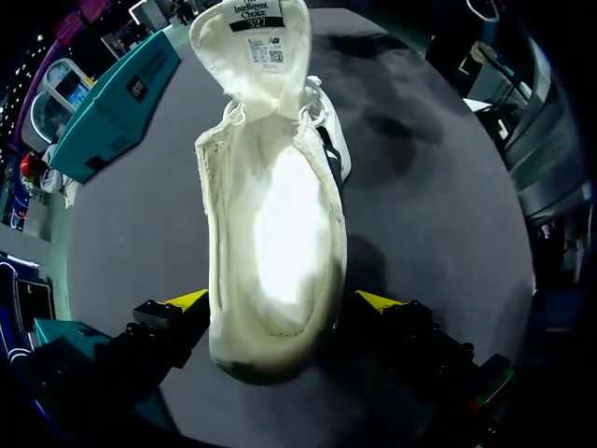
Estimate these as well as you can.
Tell me the distance from the camera to the point at x=437, y=161. Answer in mm. Return JSON.

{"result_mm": 185}

Compute the depth of the point at x=176, y=273 in camera coordinates. Answer in mm. Return JSON.

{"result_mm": 195}

Estimate the camera's range to the point at x=334, y=66. Answer in mm. Return JSON.

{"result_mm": 254}

So is the point at x=169, y=293 further from the camera than 300 millimeters, would you say? Return JSON.

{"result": false}

Looking at this photo, what's the depth of the point at x=125, y=215? Answer in mm. Return JSON.

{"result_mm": 233}

Distance of the point at x=423, y=260 from the lens? Answer in mm. Return JSON.

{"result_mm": 162}

What's the distance from my viewpoint to the point at x=354, y=165? Answer in mm. Return JSON.

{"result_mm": 198}

